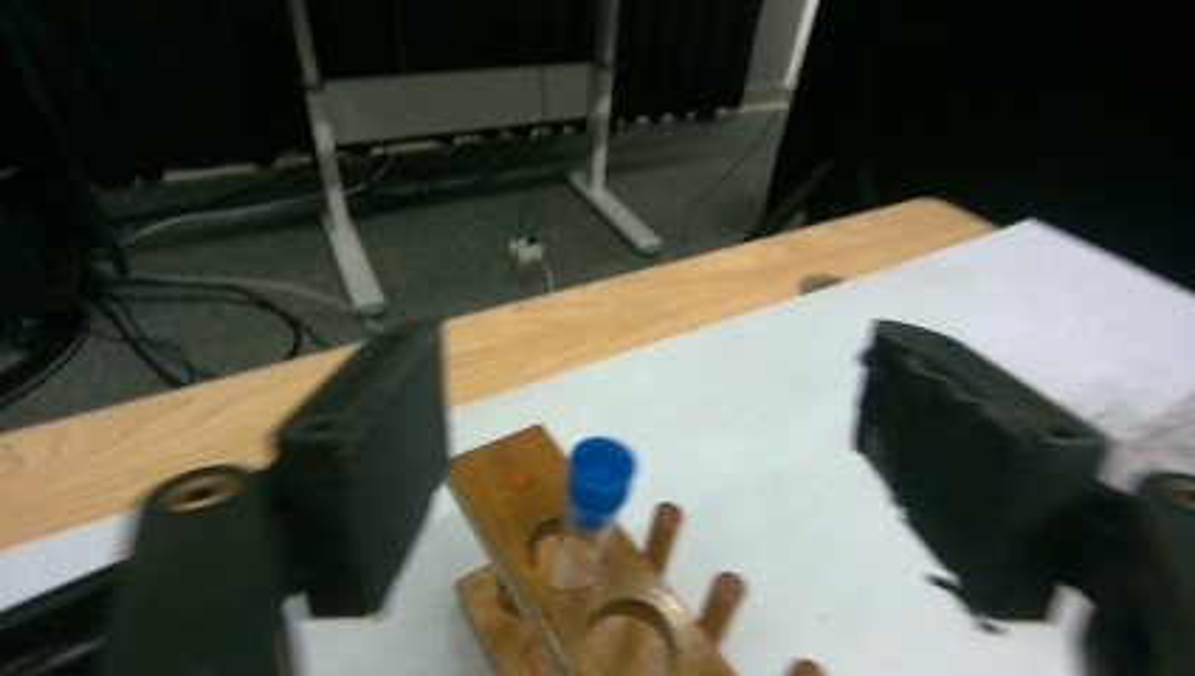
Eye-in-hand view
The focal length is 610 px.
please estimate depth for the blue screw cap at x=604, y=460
0.148 meters
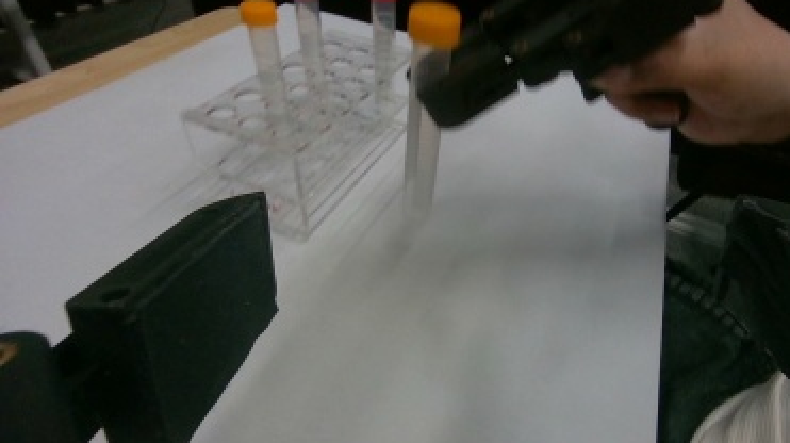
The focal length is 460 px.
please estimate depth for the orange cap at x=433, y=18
0.181 meters
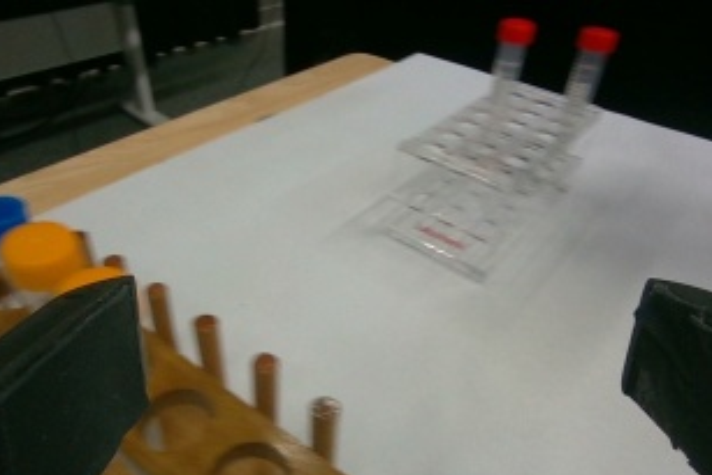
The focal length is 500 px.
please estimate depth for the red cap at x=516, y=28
0.338 meters
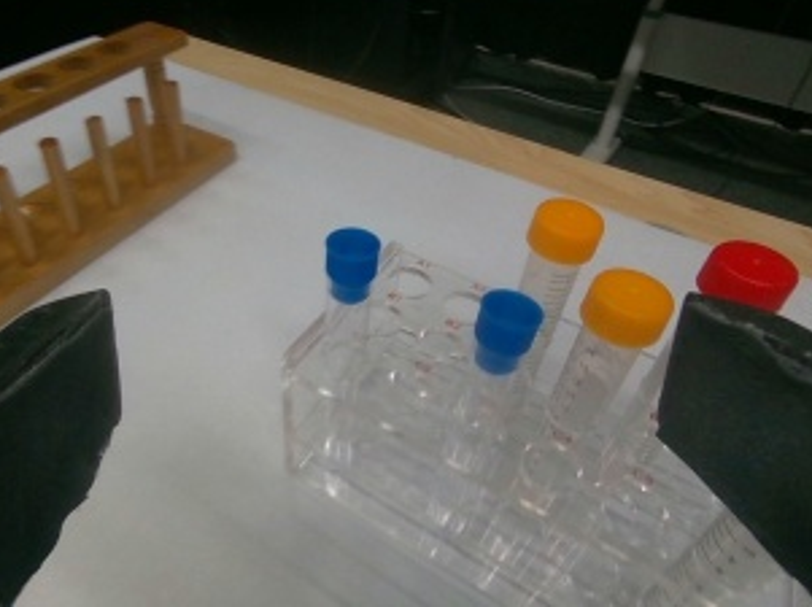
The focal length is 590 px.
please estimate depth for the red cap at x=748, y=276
0.150 meters
